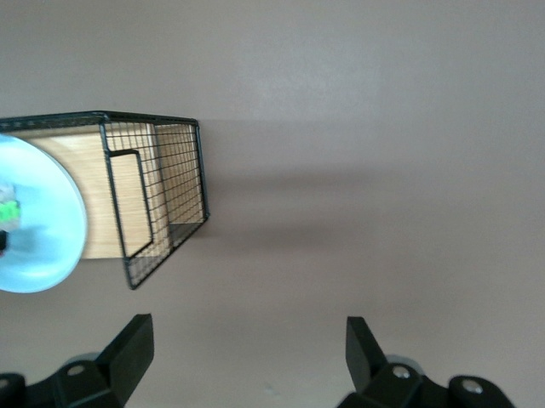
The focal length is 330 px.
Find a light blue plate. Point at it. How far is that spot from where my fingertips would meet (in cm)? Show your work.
Where the fingertips would meet: pixel (252, 325), depth ≈ 16.4 cm
Light blue plate: pixel (43, 254), depth ≈ 39.3 cm
Forward = object depth - fingertip depth = 39.3 - 16.4 = 22.9 cm
Right of the fingertips ≈ -26.8 cm
Down from the fingertips ≈ 0.0 cm
Straight-line distance = √(forward² + right² + down²) = √(22.9² + (-26.8)² + 0.0²) = 35.3 cm
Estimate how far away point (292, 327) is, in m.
0.570
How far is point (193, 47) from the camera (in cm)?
47.4
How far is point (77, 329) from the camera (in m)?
0.609
